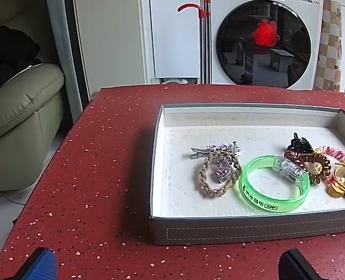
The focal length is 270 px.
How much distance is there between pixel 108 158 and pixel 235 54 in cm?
109.4

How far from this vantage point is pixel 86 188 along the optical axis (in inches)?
11.36

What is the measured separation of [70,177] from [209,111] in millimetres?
208

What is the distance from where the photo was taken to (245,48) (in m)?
1.23

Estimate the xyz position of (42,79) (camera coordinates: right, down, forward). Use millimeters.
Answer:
(-480, -238, 890)

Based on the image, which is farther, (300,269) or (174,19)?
(174,19)

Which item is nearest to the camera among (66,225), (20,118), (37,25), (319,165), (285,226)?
(285,226)

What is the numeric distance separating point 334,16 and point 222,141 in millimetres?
1319

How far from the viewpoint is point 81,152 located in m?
0.35

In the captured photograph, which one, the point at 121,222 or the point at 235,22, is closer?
the point at 121,222

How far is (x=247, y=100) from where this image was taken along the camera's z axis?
47.4cm

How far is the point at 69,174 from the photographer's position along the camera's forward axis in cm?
31.2

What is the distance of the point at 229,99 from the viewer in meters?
0.48

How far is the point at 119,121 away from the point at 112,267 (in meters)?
0.26

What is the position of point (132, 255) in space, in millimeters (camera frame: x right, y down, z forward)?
(-34, 98, 209)

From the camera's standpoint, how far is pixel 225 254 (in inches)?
8.09

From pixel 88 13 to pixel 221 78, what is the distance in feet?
2.37

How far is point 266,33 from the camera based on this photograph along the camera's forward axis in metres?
1.18

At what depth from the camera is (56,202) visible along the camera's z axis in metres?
0.27

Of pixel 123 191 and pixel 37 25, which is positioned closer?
pixel 123 191

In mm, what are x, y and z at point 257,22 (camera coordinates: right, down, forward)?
(406, -578, 1152)

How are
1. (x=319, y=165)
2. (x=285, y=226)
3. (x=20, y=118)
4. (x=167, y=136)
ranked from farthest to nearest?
(x=20, y=118) > (x=167, y=136) > (x=319, y=165) > (x=285, y=226)

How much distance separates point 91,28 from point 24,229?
0.91 m
